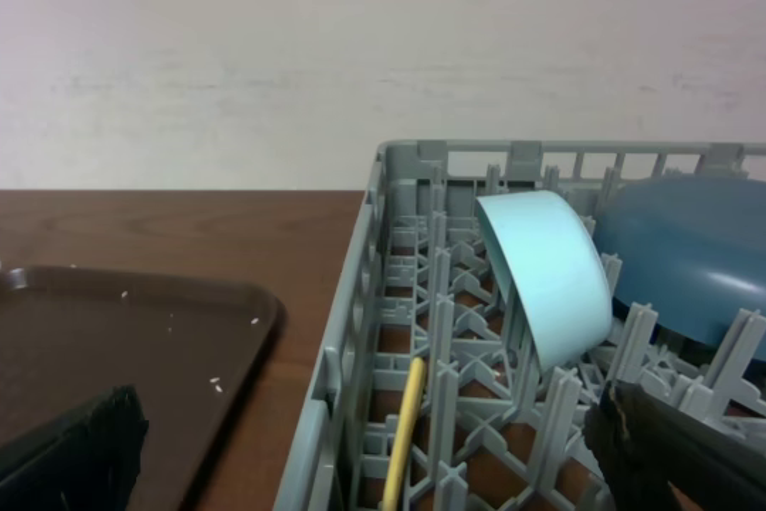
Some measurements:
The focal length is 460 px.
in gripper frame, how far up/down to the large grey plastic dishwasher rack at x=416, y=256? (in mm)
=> Down 113 millimeters
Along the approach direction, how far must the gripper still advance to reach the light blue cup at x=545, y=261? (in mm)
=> 146 millimeters
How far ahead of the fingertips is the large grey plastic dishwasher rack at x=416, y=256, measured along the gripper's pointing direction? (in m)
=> 0.33 meters
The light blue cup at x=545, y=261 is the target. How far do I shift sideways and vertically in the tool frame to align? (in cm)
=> Right 10 centimeters, then down 3 centimeters
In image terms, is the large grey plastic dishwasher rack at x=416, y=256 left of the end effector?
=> No
